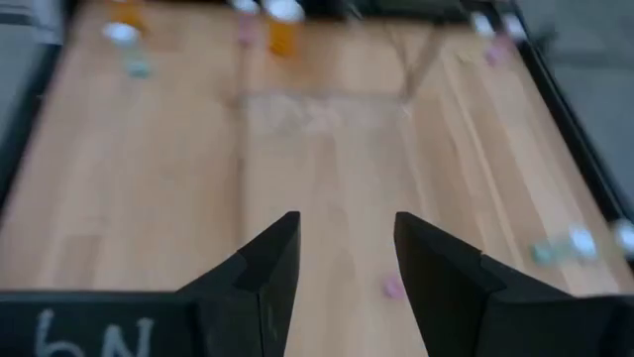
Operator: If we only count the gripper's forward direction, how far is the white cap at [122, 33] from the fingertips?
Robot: 31.1 cm.
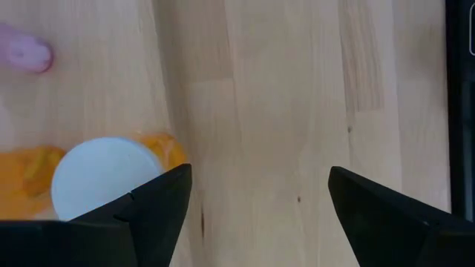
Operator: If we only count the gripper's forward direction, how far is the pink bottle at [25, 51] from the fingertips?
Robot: 5.8 cm.
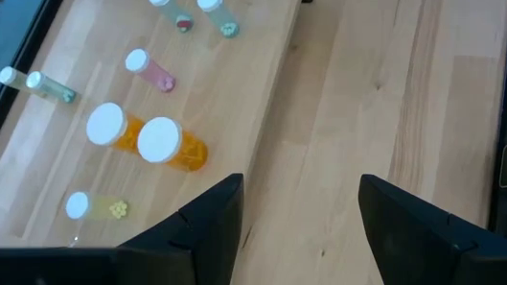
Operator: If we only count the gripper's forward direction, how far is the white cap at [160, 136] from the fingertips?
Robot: 18.2 cm.
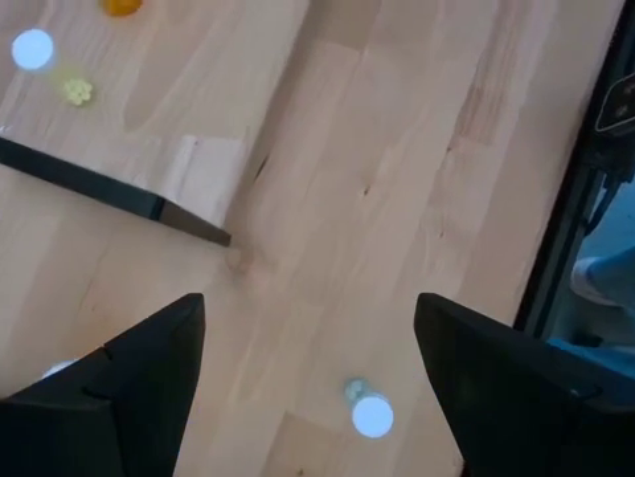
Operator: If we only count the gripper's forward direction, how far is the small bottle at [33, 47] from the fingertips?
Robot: 19.8 cm.
